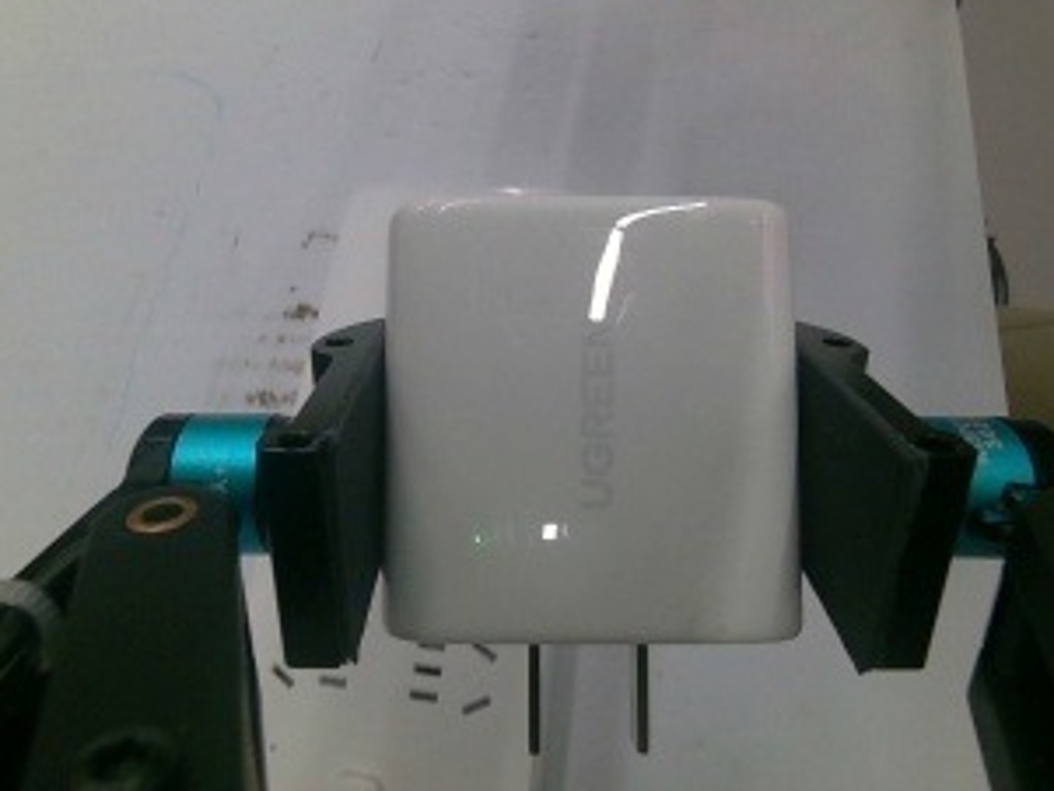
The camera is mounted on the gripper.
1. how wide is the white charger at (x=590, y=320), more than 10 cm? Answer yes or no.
No
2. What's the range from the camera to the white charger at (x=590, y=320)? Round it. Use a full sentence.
In this image, the depth of the white charger at (x=590, y=320) is roughly 9 cm.
